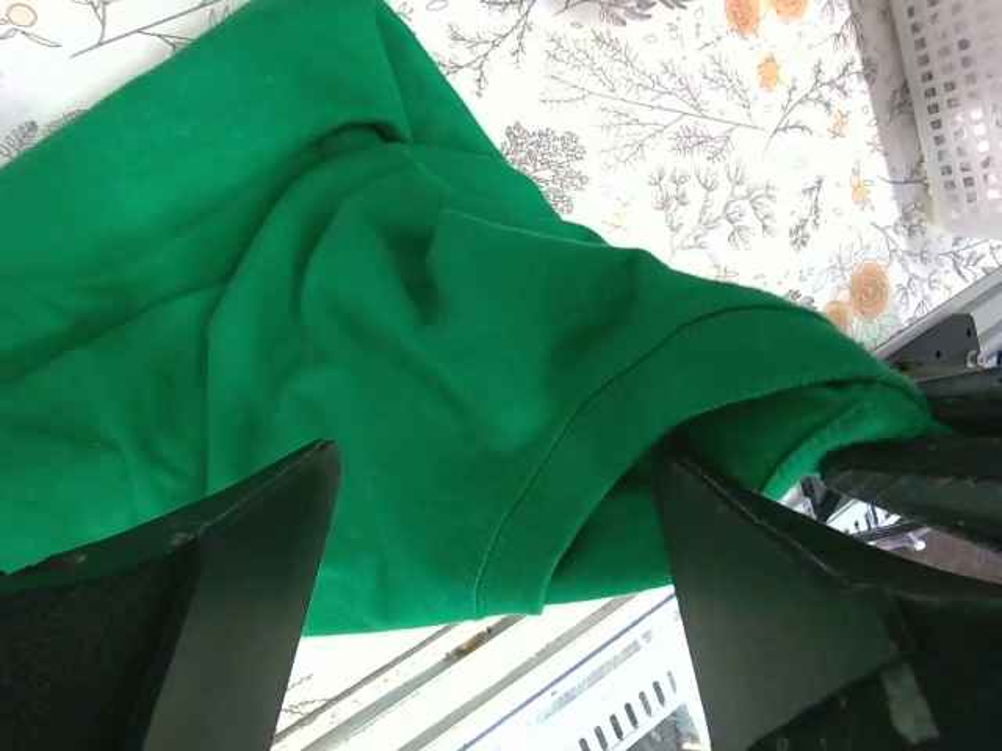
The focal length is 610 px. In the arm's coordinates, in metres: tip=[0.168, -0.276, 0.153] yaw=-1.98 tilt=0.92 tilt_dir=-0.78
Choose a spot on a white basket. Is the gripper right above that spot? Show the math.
White basket: pixel (951, 46)
Where the gripper would land: (356, 412)
Offset right in the picture: about 0.361 m
Offset up in the picture: about 0.225 m
Picture right, in the arm's axes = (cos(yaw), sin(yaw)) = (cos(-1.98), sin(-1.98)) = (-0.398, -0.917)
Picture up, in the arm's axes = (-sin(yaw), cos(yaw)) = (0.917, -0.398)
Move = offset right * picture right + offset up * picture up = 0.361 * (-0.398, -0.917) + 0.225 * (0.917, -0.398) = (0.063, -0.421) m
Goal = tip + move = (0.168, -0.276) + (0.063, -0.421) = (0.231, -0.697) m
Length of the move = sqrt(0.063^2 + (-0.421)^2) = 0.426 m
Lined up (within 0.02 m)? 0.426 >= 0.02, so no
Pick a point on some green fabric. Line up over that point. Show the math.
Green fabric: pixel (276, 249)
Where the gripper would land: (356, 412)
Offset right in the picture: about -0.040 m
Offset up in the picture: about 0.064 m
Picture right, in the arm's axes = (cos(yaw), sin(yaw)) = (cos(-1.98), sin(-1.98)) = (-0.398, -0.917)
Picture up, in the arm's axes = (-sin(yaw), cos(yaw)) = (0.917, -0.398)
Move = offset right * picture right + offset up * picture up = -0.040 * (-0.398, -0.917) + 0.064 * (0.917, -0.398) = (0.075, 0.011) m
Goal = tip + move = (0.168, -0.276) + (0.075, 0.011) = (0.243, -0.265) m
Length of the move = sqrt(0.075^2 + 0.011^2) = 0.076 m
Lined up before moving (within 0.02 m)? 0.076 >= 0.02, so no
